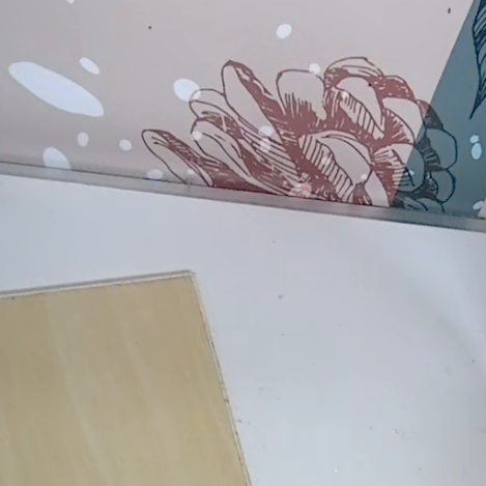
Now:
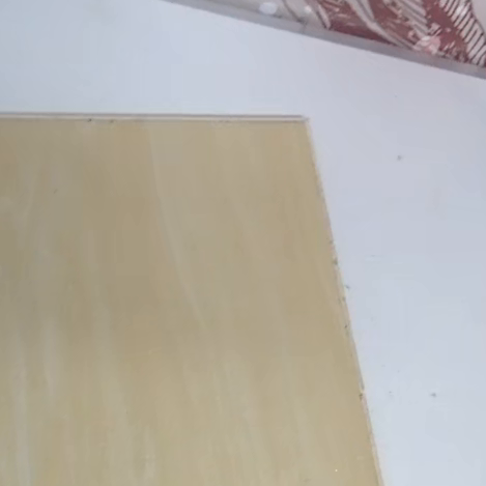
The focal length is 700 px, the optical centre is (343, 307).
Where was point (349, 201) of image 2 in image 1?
[237, 342]
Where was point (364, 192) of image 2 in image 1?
[250, 331]
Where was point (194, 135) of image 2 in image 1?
[91, 300]
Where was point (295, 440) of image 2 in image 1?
out of view
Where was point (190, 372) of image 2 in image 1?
out of view
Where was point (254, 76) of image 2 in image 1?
[144, 239]
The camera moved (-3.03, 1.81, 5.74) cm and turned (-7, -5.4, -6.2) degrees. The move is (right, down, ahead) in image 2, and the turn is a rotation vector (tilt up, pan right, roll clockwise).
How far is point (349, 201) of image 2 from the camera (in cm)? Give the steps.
Match in image 1: (237, 342)
Lens distortion: small, but non-square pixels can throw off triangulation
Estimated depth ≈ 43.1 cm
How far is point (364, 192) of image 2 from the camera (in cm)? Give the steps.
Match in image 1: (250, 331)
Lens distortion: small, but non-square pixels can throw off triangulation
Estimated depth ≈ 43.7 cm
